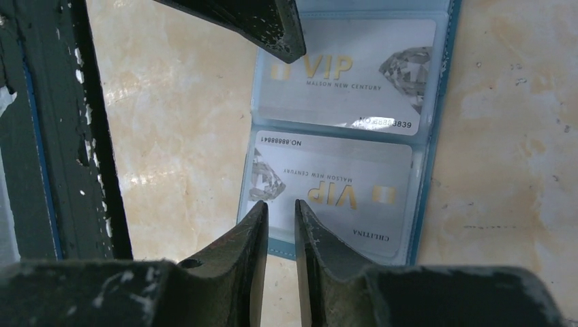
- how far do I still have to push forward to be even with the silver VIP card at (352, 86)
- 4.6 centimeters.
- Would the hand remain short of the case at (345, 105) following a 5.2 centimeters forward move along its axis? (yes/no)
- No.
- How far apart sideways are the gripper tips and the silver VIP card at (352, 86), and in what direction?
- 3.6 centimeters to the right.
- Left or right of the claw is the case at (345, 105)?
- Right.
